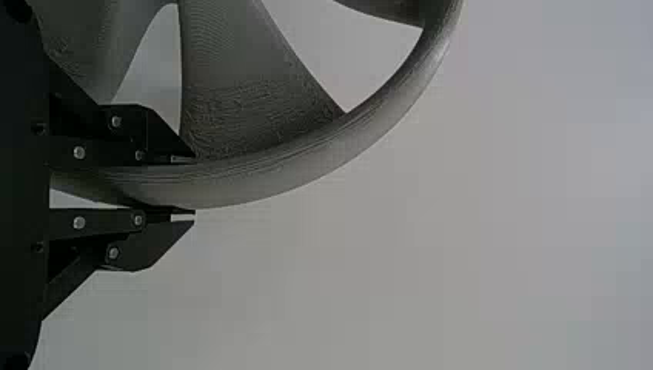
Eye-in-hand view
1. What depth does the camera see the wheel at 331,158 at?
5.2 inches.
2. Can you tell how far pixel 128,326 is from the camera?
12.0 inches.
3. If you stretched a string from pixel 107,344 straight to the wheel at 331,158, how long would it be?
12.1 inches.
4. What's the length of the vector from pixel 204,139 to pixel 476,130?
12.3 inches.
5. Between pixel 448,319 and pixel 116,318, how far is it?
12.5 inches.
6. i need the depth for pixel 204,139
5.8 inches.
